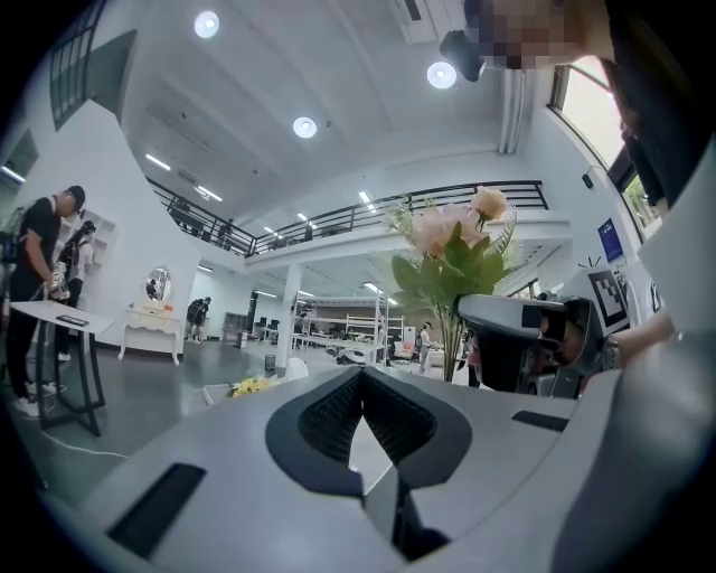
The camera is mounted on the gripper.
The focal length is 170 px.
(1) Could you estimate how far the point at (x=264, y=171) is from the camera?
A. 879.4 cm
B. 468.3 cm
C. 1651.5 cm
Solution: B
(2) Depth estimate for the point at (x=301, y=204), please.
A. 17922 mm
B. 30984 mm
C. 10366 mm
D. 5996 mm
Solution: D
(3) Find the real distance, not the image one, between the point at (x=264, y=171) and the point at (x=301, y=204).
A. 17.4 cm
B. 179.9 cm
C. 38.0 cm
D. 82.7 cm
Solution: B
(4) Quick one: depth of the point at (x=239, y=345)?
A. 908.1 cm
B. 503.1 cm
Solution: B
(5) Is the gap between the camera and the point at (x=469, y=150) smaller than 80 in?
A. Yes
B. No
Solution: B
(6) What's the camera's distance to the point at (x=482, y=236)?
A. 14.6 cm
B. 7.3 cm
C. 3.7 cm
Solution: A
